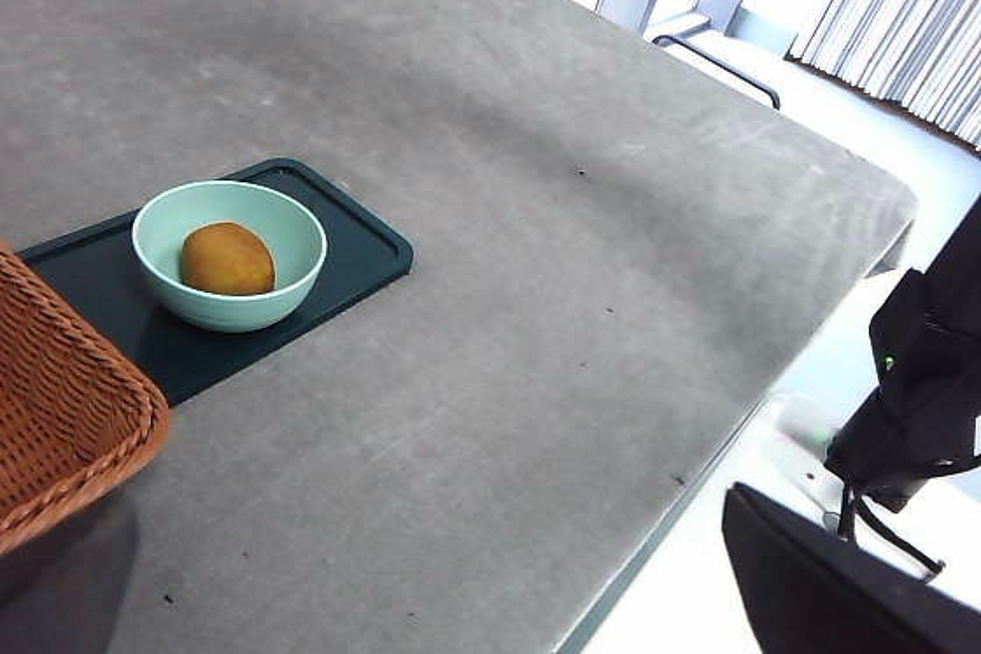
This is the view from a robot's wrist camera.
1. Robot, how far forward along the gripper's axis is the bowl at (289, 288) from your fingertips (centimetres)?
36.6 cm more.
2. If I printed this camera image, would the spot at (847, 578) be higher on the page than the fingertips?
No.
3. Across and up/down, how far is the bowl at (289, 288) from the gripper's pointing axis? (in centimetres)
Go 9.1 cm to the left and 8.5 cm down.
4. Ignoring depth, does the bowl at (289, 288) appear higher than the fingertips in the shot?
Yes.
